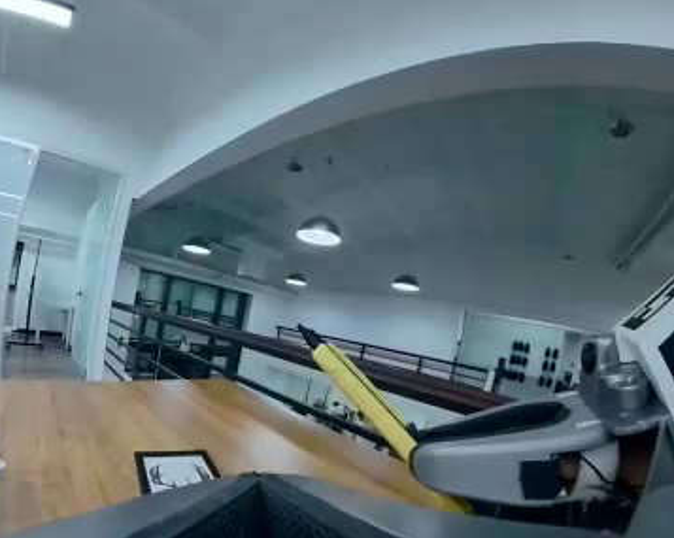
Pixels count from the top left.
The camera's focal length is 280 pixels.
Q1. What's the spatial distance between the spot at (244, 248) and the knife seen at (363, 401)?
A1. about 5.85 meters

Q2. The knife seen at (363, 401) — depth?
A2. about 0.16 meters

Q3. The spot at (361, 212) is how far from the camera?
A3. about 4.86 meters

Q4. Give me the range from the camera to the spot at (289, 168).
A4. about 3.46 meters

Q5. How far is the spot at (2, 487) away from the spot at (361, 212)?
A5. about 4.95 meters

Q6. What's the camera-distance offset of the spot at (416, 150) beyond the spot at (2, 487)?
A6. about 3.27 meters

